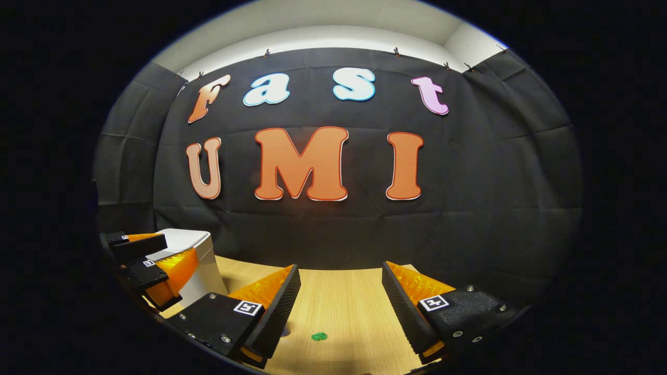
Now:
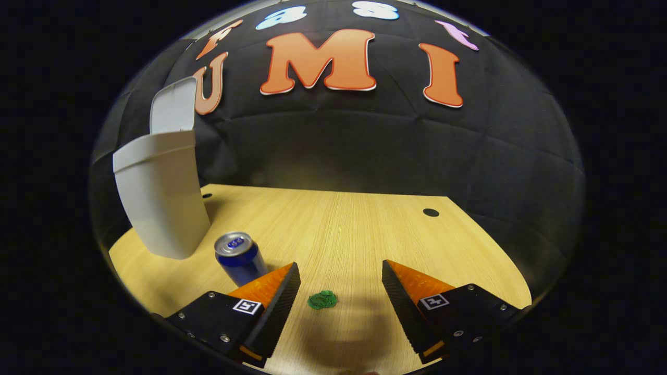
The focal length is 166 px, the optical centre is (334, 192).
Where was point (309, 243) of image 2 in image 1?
[306, 314]
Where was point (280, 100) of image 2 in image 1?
[272, 204]
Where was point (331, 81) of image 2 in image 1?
[312, 193]
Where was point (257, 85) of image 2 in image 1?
[251, 187]
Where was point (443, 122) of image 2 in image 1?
[402, 213]
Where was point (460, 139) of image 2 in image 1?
[418, 222]
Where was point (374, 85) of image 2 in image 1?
[345, 195]
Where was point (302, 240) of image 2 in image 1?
[301, 312]
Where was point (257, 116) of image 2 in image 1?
[255, 215]
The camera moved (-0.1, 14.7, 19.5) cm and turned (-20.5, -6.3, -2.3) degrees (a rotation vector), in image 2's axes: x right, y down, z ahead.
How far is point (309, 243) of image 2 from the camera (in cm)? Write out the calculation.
Match in image 1: (306, 314)
Lens distortion: too large to triangulate
Estimated depth ≈ 31.1 cm
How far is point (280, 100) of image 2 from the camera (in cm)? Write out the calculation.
Match in image 1: (272, 204)
Lens distortion: too large to triangulate
Estimated depth ≈ 42.3 cm
